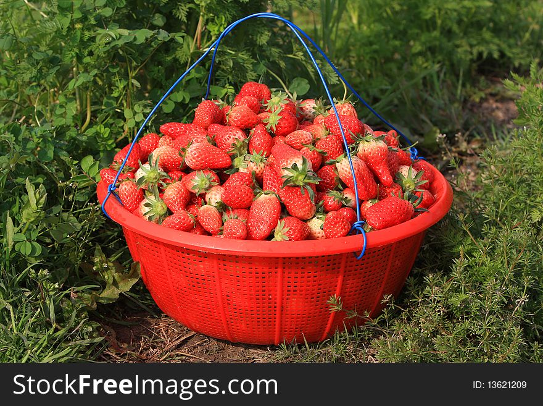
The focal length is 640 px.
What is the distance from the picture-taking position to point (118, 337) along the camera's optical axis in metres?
2.71

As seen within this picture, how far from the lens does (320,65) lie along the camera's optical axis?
321cm

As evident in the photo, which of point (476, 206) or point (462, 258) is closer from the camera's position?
point (462, 258)

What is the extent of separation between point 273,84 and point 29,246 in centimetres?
155

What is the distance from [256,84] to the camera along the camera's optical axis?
286 centimetres

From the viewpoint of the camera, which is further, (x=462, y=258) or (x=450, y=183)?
(x=450, y=183)

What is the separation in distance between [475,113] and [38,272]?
126 inches

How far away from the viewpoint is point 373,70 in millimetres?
4422

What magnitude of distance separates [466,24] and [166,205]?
3231mm

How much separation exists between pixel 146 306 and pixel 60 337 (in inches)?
19.7

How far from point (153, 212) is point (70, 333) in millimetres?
577

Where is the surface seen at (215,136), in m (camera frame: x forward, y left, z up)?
(2.58, 0.23, 0.27)

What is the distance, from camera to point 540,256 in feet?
8.70

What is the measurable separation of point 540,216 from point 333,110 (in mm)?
1041

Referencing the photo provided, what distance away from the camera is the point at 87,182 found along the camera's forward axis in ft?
9.36

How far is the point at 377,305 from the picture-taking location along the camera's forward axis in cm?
260

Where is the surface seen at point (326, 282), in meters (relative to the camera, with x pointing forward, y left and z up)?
(2.34, -0.20, -0.29)

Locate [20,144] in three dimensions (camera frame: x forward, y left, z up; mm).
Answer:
(2816, 1106, 258)

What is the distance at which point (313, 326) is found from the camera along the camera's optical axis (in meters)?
2.50

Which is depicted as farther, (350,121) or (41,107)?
(41,107)

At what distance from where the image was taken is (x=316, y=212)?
2.40 m
